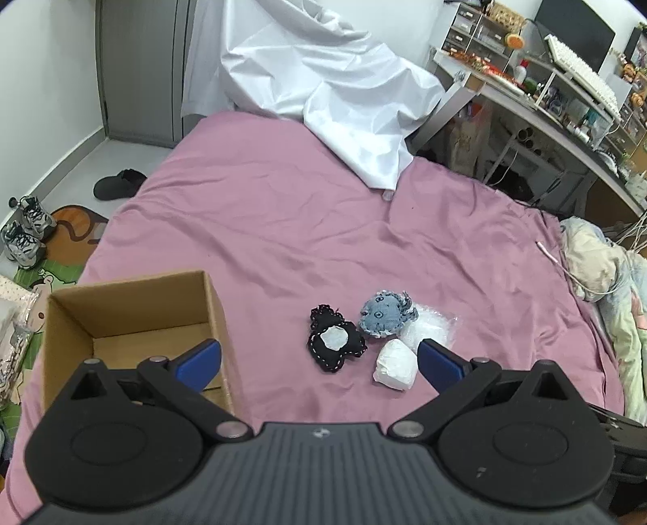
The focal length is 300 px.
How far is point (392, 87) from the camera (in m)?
0.614
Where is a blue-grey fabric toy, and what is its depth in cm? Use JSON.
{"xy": [387, 310], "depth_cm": 32.2}
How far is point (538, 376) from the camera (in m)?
0.069
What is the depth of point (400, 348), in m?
0.295
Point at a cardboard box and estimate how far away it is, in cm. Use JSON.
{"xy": [122, 323], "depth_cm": 24.5}
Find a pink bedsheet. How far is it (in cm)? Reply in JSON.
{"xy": [252, 203], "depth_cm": 41.4}
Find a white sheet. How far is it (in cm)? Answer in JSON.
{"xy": [290, 59], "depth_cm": 60.7}
